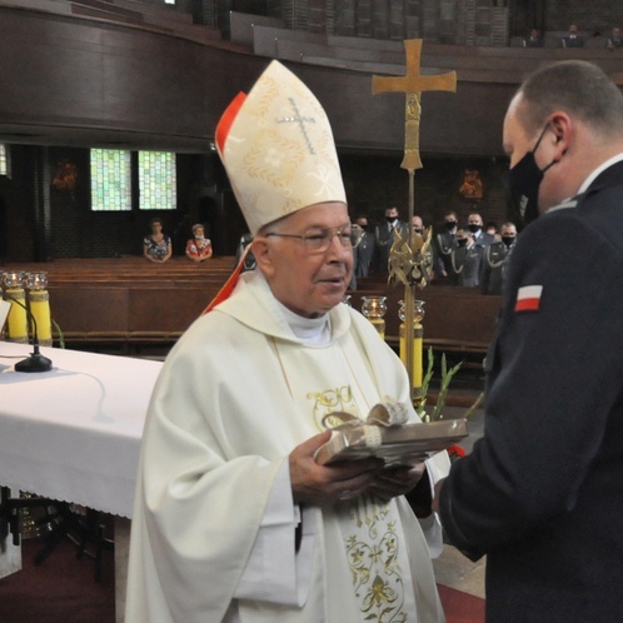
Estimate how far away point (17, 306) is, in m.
4.410
